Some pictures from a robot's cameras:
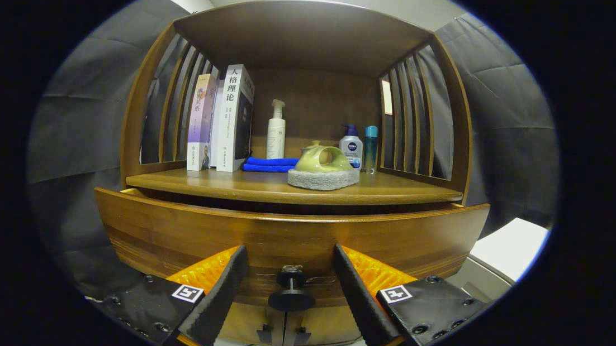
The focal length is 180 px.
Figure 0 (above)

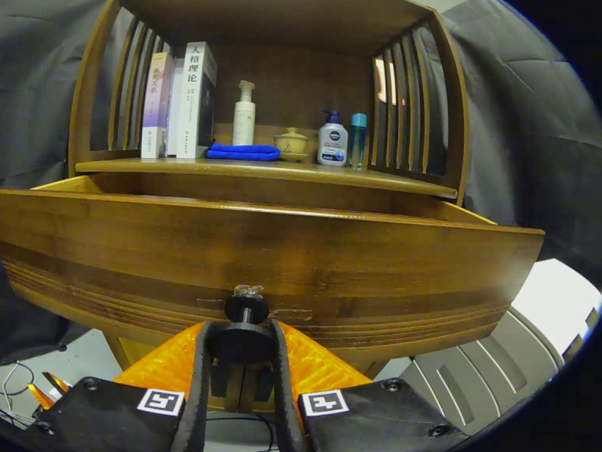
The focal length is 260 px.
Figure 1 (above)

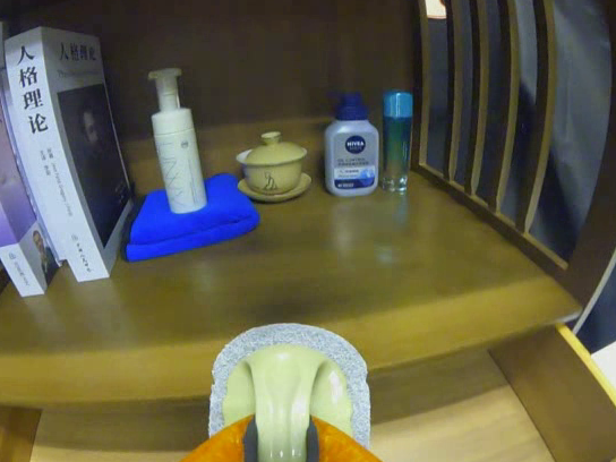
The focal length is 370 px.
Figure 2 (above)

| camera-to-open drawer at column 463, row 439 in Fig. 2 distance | 240 millimetres. |
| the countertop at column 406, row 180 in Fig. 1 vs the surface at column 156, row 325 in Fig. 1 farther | The countertop at column 406, row 180 in Fig. 1. |
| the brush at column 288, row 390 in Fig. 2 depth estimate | 135 millimetres. |
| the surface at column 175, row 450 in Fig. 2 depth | 248 millimetres. |
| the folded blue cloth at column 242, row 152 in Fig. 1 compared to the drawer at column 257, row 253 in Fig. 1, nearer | The drawer. |
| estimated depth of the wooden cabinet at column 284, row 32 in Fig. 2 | 404 millimetres. |
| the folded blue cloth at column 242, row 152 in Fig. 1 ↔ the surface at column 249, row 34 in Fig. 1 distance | 374 millimetres. |
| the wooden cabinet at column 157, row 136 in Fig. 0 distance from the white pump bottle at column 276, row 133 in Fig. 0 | 281 millimetres. |
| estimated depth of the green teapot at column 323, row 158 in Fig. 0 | 253 millimetres. |
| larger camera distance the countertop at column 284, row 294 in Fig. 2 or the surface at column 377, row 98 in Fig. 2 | The surface at column 377, row 98 in Fig. 2. |
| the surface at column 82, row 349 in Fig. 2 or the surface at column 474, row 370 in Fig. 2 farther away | The surface at column 474, row 370 in Fig. 2. |
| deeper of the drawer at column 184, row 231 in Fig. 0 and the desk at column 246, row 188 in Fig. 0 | The desk. |
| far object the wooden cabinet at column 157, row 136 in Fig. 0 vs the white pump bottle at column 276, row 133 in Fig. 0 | The white pump bottle. |
